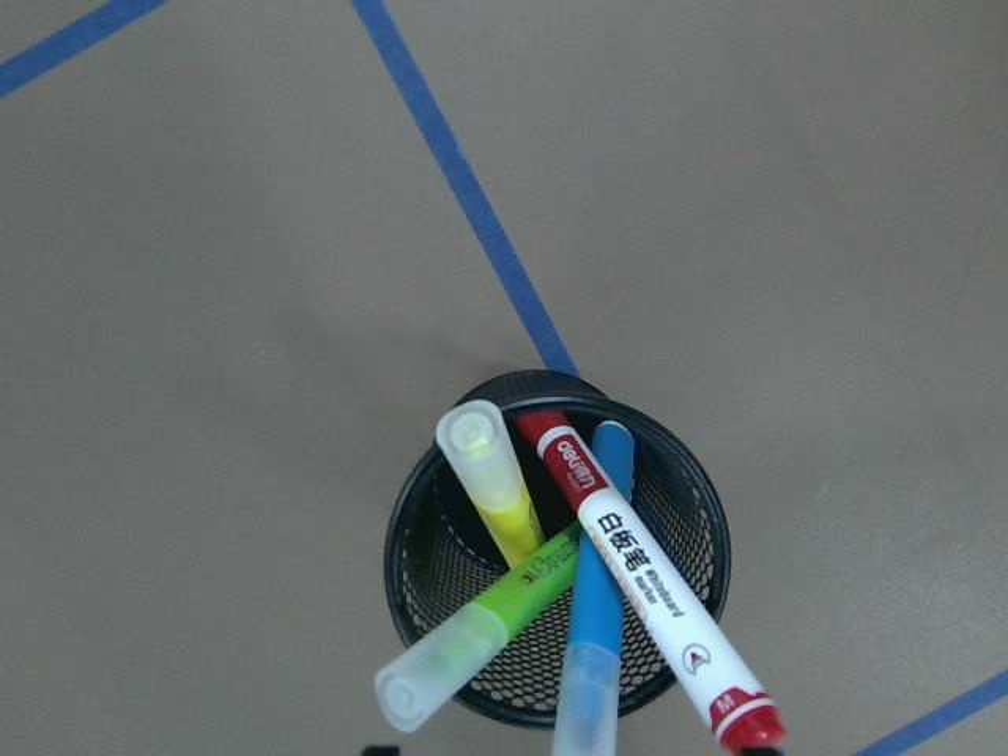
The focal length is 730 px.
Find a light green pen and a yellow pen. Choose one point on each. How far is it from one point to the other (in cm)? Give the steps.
Light green pen: at (426, 676), depth ≈ 16.9 cm
Yellow pen: at (474, 440), depth ≈ 16.5 cm
Difference across the image ≈ 5.6 cm
Depth difference = 16.9 - 16.5 = 0.4 cm
Straight-line distance = sqrt(difference across the image^2 + depth difference^2) = sqrt(5.6^2 + 0.4^2) = 5.6 cm
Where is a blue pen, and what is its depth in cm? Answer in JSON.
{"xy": [589, 684], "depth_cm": 18.0}
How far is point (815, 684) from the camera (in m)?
0.293
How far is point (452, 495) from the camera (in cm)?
27.4
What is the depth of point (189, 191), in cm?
26.7
